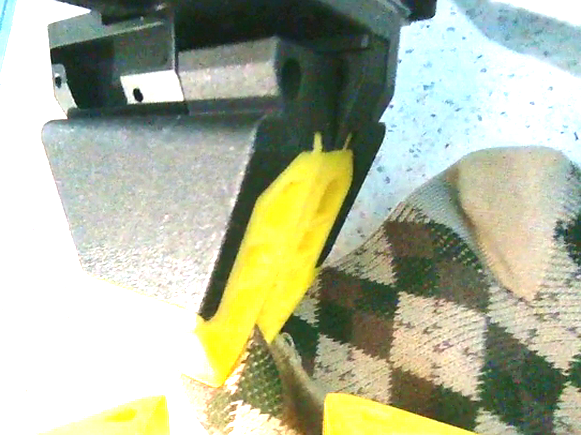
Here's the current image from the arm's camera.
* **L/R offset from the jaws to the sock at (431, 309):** 0.054 metres to the right
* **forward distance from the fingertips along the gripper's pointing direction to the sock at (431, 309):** 0.034 metres
